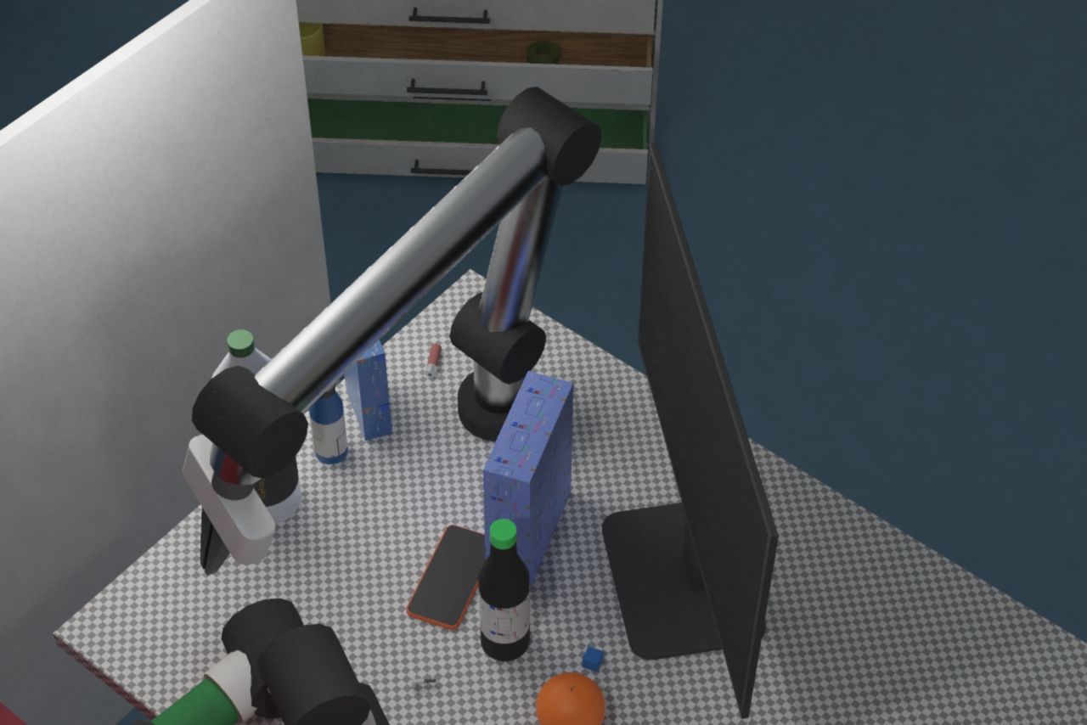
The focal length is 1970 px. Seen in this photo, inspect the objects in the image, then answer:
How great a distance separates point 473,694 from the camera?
2347mm

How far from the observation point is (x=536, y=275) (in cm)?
243.3

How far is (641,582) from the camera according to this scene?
2440 millimetres

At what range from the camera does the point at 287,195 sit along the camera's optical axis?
2.908 meters

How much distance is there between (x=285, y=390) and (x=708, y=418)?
456 mm

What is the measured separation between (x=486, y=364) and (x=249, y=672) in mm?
567

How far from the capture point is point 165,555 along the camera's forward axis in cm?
247.5

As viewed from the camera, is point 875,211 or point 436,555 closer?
point 436,555

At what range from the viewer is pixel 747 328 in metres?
3.855

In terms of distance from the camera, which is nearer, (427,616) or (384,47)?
(427,616)

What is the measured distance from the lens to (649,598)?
2.425 m

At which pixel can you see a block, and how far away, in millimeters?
[593,659], 2356 millimeters

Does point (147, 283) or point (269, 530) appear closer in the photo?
point (269, 530)

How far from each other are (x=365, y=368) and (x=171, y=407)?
566 mm

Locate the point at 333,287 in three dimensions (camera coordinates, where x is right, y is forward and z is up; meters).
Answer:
(-0.419, 3.921, 0.150)

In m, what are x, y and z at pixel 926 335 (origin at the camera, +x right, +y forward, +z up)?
(0.748, 3.846, 0.052)

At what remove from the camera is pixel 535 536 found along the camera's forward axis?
2389 mm

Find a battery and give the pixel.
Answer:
(433,360)

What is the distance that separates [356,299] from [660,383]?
1.435ft
